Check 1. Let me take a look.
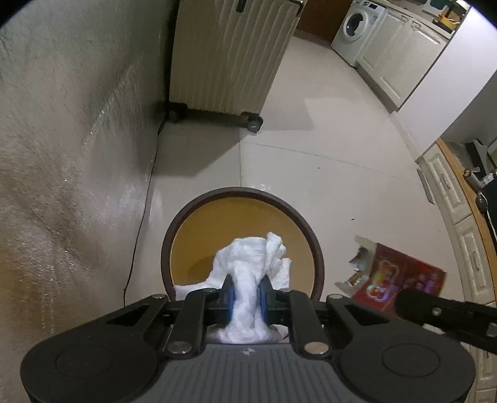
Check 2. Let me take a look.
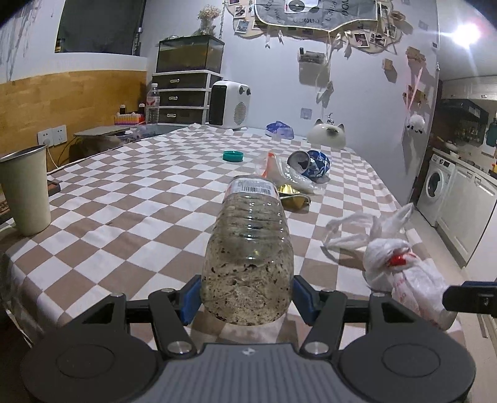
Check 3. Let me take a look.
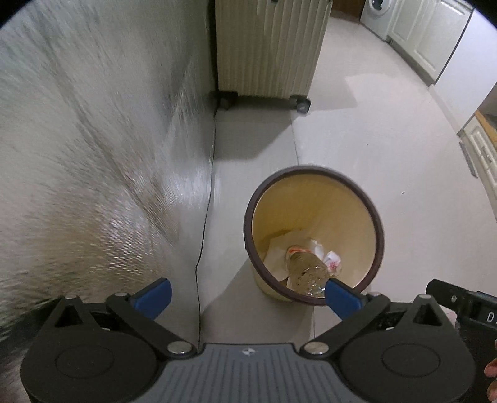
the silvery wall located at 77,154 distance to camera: 10.4 centimeters
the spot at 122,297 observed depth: 9.1 centimeters
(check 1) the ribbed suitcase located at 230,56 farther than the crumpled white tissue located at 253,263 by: 43.2 centimeters
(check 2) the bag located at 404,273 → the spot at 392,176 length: 112.6 centimeters
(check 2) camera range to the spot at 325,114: 103.9 centimeters
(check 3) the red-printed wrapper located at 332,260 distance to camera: 47.9 centimeters
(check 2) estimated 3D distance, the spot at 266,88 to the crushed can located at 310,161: 85.2 centimeters
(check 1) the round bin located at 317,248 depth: 36.6 centimeters
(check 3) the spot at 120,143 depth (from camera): 15.7 centimeters
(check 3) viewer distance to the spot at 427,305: 7.4 centimeters
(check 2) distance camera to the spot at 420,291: 15.4 centimeters
